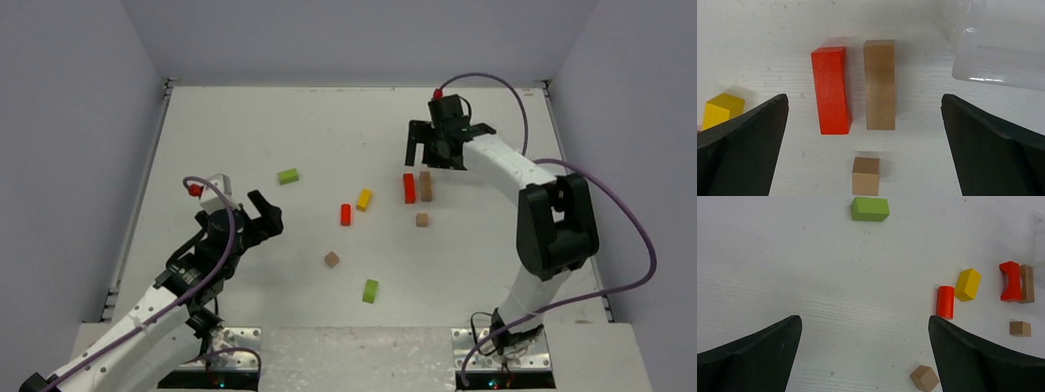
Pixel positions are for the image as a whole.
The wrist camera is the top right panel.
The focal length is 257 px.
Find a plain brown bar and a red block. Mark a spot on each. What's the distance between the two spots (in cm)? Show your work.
Plain brown bar: at (880, 85), depth ~ 21.0 cm
Red block: at (832, 90), depth ~ 21.4 cm
Difference in the image plane ~ 4.0 cm
Depth difference = 21.4 - 21.0 = 0.4 cm
Total distance = sqrt(difference in the image plane**2 + depth difference**2) = sqrt(4.0**2 + 0.4**2) = 4.0 cm
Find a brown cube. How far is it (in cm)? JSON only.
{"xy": [867, 176], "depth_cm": 23.5}
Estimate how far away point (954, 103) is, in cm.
12.7
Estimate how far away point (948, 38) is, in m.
0.219
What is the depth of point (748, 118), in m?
0.104
